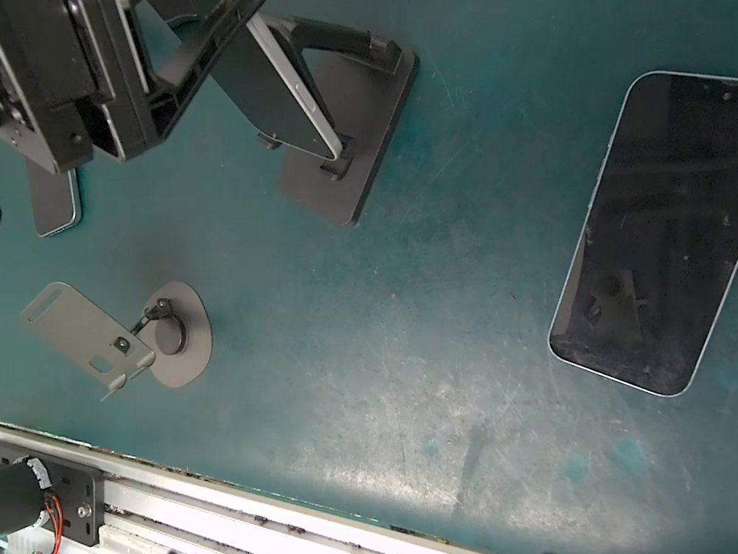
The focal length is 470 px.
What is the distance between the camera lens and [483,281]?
0.958 ft

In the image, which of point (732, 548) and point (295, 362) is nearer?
point (732, 548)

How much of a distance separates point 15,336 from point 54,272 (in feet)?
0.330

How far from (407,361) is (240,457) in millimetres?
164

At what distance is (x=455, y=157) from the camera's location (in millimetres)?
303

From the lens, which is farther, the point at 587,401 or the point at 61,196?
the point at 61,196

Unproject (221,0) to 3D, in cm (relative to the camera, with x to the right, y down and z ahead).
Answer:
(-5.8, -10.1, 19.1)

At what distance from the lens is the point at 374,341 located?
322mm

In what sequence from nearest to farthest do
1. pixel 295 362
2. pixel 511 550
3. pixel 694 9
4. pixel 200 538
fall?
pixel 694 9
pixel 511 550
pixel 295 362
pixel 200 538

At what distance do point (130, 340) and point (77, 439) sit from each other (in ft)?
0.691

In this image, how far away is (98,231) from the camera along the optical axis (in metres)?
0.453

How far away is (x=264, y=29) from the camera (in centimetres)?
20.7

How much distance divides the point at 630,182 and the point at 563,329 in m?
0.079

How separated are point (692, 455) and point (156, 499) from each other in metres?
0.407

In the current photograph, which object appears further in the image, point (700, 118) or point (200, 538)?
point (200, 538)

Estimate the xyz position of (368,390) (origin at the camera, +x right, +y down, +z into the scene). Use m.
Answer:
(0.000, 0.074, 0.322)

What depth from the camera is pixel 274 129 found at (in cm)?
26.2

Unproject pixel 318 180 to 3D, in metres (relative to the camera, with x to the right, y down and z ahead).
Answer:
(-0.036, -0.062, 0.338)

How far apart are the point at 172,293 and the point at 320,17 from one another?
0.779ft

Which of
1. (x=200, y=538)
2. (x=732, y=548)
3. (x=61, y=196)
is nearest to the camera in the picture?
(x=732, y=548)

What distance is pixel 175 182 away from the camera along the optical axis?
40.9 centimetres

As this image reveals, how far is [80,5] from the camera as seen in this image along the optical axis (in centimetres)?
13.1

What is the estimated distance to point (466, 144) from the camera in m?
0.301
